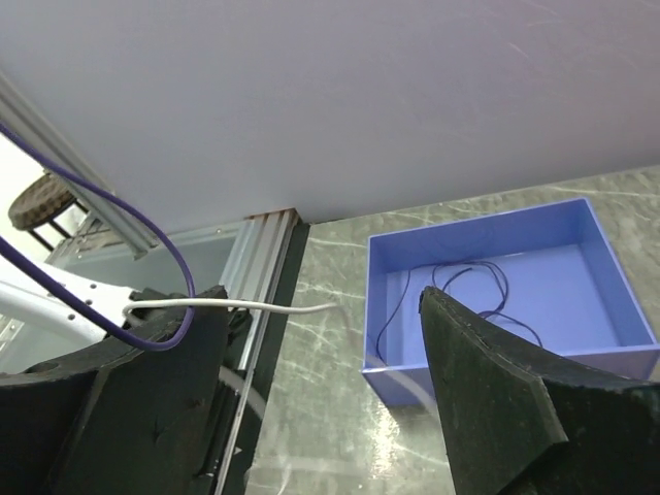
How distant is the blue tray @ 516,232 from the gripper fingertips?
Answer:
The blue tray @ 516,232 sits 14 inches from the gripper's fingertips.
